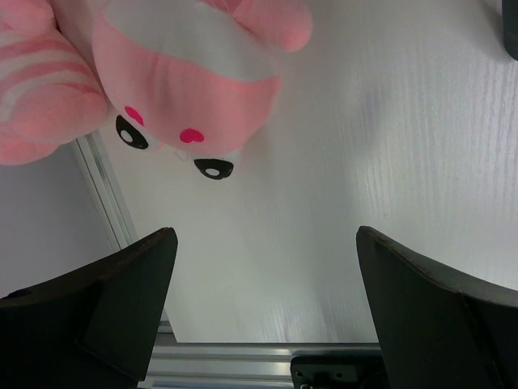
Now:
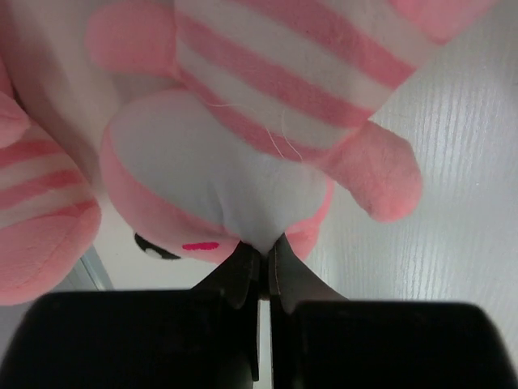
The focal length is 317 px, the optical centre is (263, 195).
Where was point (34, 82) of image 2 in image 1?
[67, 13]
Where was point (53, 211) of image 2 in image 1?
[65, 83]
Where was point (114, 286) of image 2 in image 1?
[122, 194]
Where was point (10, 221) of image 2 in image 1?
[37, 84]
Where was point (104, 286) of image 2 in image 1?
[115, 196]
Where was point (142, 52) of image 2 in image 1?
out of view
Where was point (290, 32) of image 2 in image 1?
out of view
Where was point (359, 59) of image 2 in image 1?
out of view
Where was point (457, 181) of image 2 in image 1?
[390, 66]
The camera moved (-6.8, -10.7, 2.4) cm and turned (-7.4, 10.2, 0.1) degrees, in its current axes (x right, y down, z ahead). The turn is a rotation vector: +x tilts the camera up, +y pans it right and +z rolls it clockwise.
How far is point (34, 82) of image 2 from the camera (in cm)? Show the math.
In image 1: (67, 13)
Lens distortion: small
Without the rotation = (67, 13) rotated by (7.4, -10.2, -0.1) degrees = (-49, -80)
Parallax in y = -80 − 82 = -162 px
Pixels from centre = -80 − 195 = -275 px
Depth = (focal length × move down − pixels from centre × move ahead) / parallax = (317 × (-10.7) − (-275) × 2.4) / (-162) = (-3391.9 − (-660)) / (-162) = -2731.9 / (-162) = 16.9 cm
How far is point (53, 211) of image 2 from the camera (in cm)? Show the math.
In image 1: (65, 83)
Lens distortion: small
Without the rotation = (65, 83) rotated by (7.4, -10.2, -0.1) degrees = (-42, 13)
Parallax in y = 13 − 211 = -198 px
Pixels from centre = 13 − 195 = -182 px
Depth = (focal length × move down − pixels from centre × move ahead) / parallax = (317 × (-10.7) − (-182) × 2.4) / (-198) = (-3391.9 − (-436.8)) / (-198) = -2955.1 / (-198) = 14.9 cm
